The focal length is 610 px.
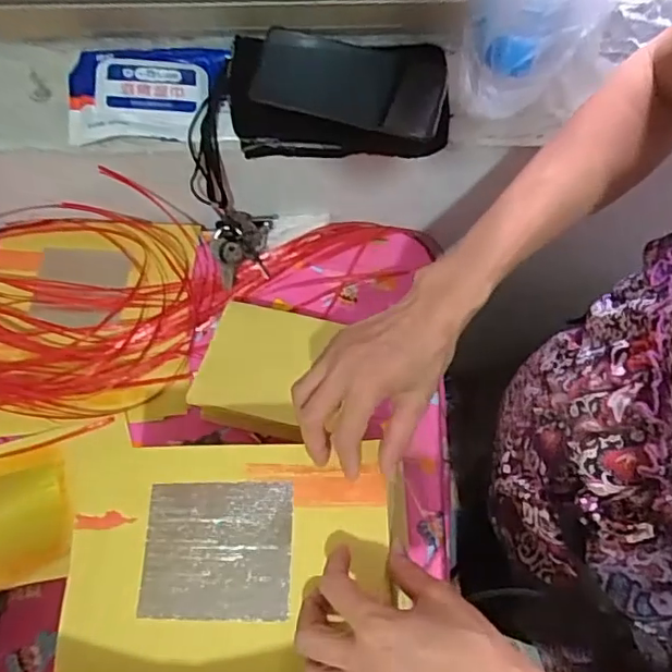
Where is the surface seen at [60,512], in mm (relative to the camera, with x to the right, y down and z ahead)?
(-267, 171, 606)

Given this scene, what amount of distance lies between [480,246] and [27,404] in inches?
18.96

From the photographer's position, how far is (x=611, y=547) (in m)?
0.343

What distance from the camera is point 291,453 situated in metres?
0.463

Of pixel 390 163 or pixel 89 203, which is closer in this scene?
pixel 390 163

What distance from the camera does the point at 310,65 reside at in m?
0.593

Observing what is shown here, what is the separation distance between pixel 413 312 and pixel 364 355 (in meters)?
0.048

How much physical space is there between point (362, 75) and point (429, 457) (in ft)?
1.258

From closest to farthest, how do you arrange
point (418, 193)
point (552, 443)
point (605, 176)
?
point (605, 176), point (552, 443), point (418, 193)

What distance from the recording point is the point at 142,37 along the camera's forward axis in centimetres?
58.6

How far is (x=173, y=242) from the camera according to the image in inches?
27.22

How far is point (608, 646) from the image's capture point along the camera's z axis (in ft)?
1.389

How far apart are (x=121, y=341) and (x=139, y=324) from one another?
0.026m

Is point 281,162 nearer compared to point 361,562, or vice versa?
point 361,562

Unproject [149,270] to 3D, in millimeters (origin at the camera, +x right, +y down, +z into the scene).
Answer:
(-203, -72, 675)

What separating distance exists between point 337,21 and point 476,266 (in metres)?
0.289

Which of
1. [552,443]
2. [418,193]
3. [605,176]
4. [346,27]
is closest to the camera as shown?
[605,176]

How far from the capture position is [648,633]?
1.200 feet

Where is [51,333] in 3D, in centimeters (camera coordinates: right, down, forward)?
(-30.0, -0.3, 65.6)

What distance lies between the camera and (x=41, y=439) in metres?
0.625

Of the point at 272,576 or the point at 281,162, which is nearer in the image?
the point at 272,576

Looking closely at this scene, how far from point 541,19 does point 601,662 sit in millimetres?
455

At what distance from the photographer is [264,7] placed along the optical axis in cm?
54.4
